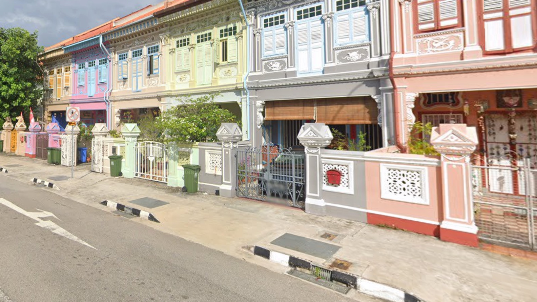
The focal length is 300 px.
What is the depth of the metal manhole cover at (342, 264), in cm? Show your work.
Edges: (331, 262), (350, 266)
True size ≈ 30.3 cm
Size in the image = sqrt((350 - 331)^2 + (266 - 262)^2) = 19 px
Distance from the camera = focal length * true size / size in the image = 300 * 30.3 / 19 = 478.4 cm
